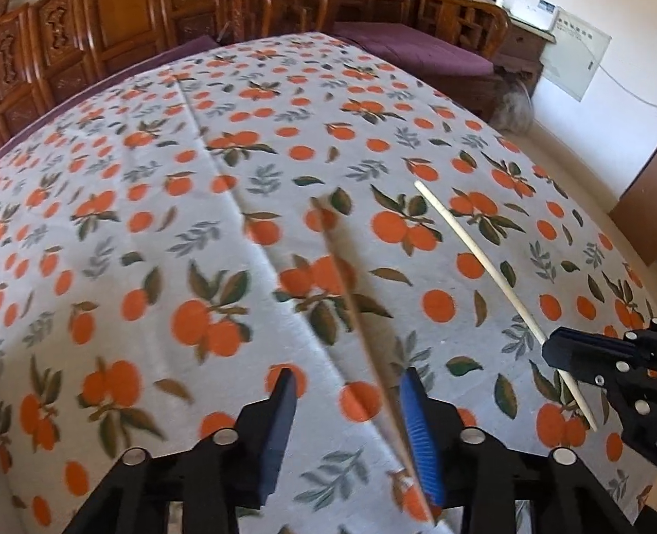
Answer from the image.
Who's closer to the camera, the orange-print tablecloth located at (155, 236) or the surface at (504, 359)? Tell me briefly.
Pretty sure it's the surface at (504, 359).
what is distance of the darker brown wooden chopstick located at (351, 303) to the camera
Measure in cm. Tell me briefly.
Approximately 17.4 cm.
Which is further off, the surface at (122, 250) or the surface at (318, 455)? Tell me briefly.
The surface at (122, 250) sits farther back.
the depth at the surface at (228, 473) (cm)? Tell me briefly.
The depth is 6.4 cm.
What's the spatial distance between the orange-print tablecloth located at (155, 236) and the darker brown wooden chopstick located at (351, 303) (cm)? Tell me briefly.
roughly 14.2 cm
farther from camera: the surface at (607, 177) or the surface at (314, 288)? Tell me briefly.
It would be the surface at (607, 177).
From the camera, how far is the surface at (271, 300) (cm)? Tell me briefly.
It's roughly 17.3 cm from the lens.
